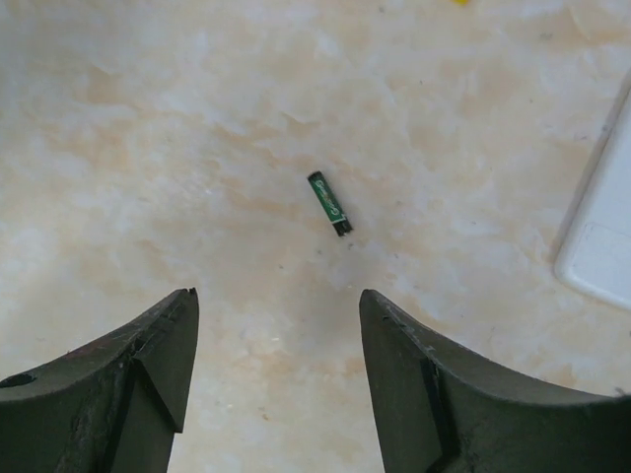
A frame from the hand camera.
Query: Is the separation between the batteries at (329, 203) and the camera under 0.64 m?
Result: yes
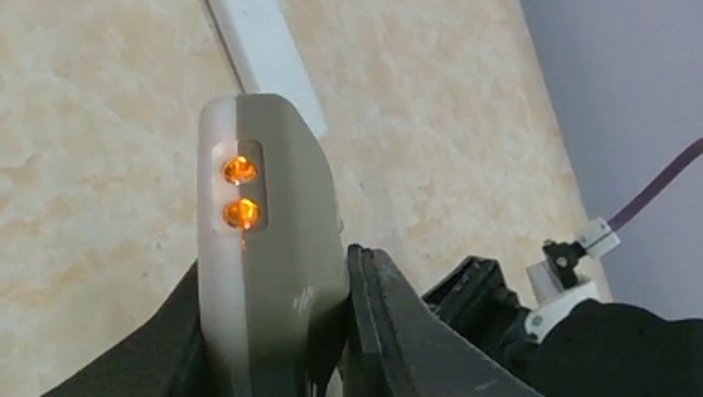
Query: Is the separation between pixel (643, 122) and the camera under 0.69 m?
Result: no
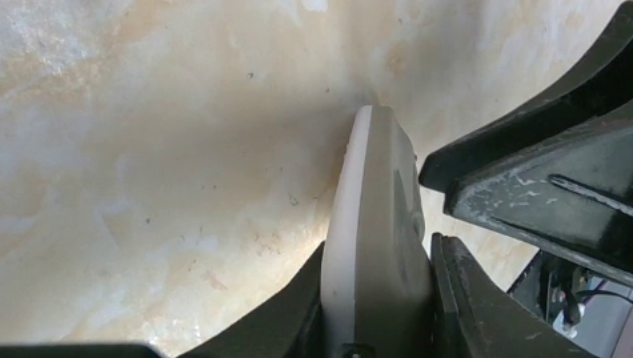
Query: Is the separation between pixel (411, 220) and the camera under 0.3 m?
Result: yes
